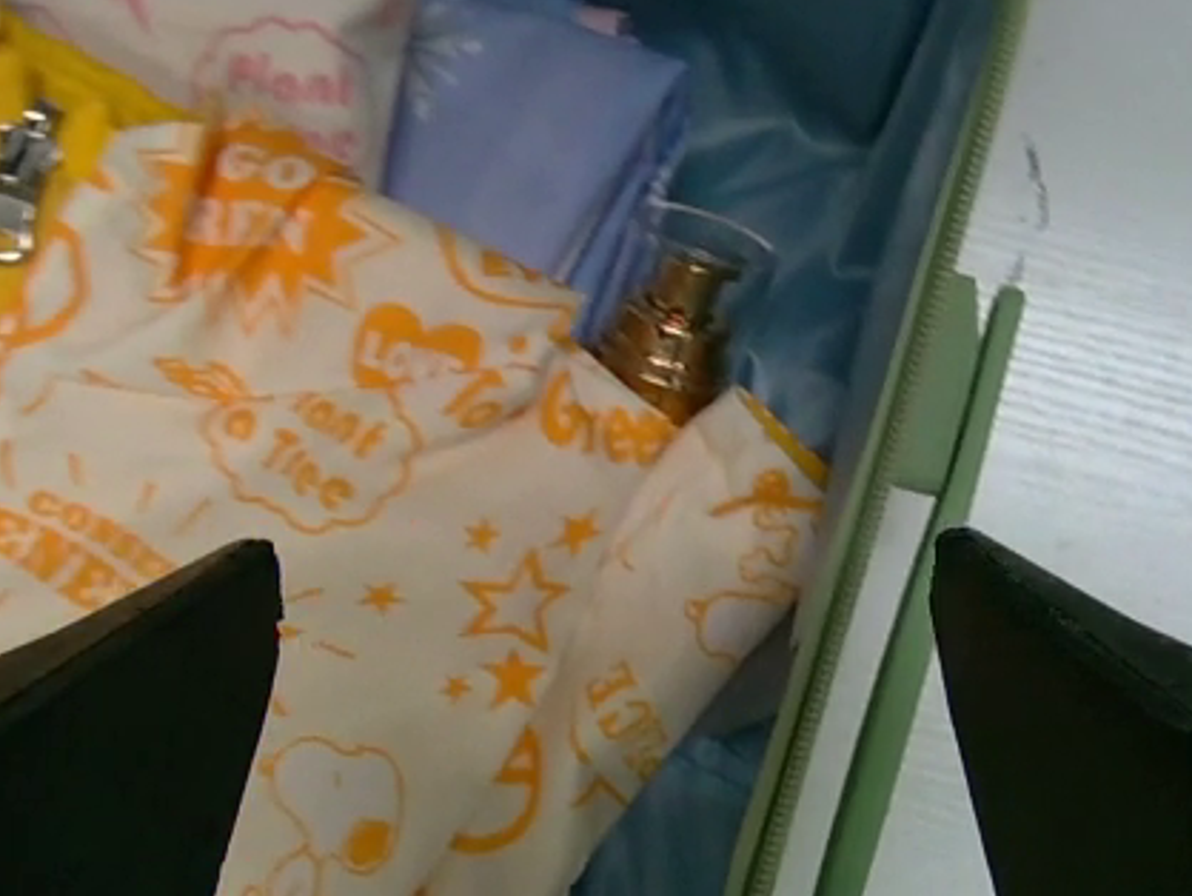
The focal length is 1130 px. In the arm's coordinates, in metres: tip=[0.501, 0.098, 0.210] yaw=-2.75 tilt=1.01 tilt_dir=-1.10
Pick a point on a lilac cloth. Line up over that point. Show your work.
Lilac cloth: at (540, 121)
Where the gripper would land: (682, 557)
Gap right in the picture ≈ -0.036 m
Gap up in the picture ≈ 0.107 m
Picture right, in the arm's axes = (cos(yaw), sin(yaw)) = (cos(-2.75), sin(-2.75)) = (-0.924, -0.382)
Picture up, in the arm's axes = (-sin(yaw), cos(yaw)) = (0.382, -0.924)
Move = gap right × picture right + gap up × picture up = -0.036 × (-0.924, -0.382) + 0.107 × (0.382, -0.924) = (0.074, -0.085) m
Goal = tip + move = (0.501, 0.098) + (0.074, -0.085) = (0.575, 0.013) m
Length of the move = √(0.074² + (-0.085)²) = 0.113 m
Lined up before moving (within 0.02 m)? 0.113 ≥ 0.02, so no
